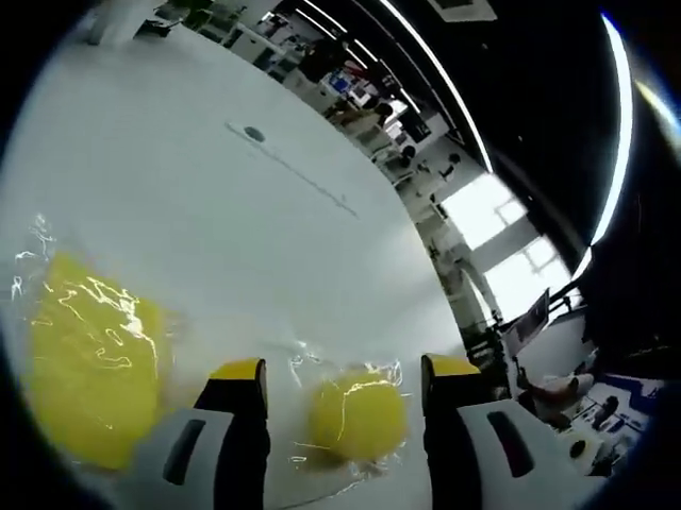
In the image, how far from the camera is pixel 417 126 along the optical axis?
3.055 metres

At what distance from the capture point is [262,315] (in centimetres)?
16.4

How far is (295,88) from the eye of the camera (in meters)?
2.017

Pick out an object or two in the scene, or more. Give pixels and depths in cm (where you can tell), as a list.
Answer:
- round yellow silicone block (356, 417): 12.5 cm
- white table (213, 213): 17.6 cm
- round cable port (253, 135)
- larger wrapped yellow block (92, 361)

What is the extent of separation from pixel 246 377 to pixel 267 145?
34.6 cm

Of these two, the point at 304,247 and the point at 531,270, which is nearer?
the point at 304,247

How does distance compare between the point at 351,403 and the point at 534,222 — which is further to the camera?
the point at 534,222

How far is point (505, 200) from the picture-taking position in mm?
4132

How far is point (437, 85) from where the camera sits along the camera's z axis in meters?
3.781

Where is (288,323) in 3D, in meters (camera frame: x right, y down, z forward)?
(-0.047, 0.057, 0.180)

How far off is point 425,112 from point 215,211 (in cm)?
712.5

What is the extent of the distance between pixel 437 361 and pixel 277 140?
40.2 centimetres

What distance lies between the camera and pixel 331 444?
0.110 metres

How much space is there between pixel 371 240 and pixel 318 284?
0.212 metres

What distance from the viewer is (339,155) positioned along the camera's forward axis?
2.004 ft

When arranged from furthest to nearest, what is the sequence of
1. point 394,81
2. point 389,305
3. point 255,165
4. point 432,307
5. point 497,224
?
point 497,224, point 394,81, point 432,307, point 389,305, point 255,165

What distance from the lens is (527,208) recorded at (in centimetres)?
374.6

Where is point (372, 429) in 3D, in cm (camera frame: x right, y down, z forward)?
(2.0, 12.5, 12.6)
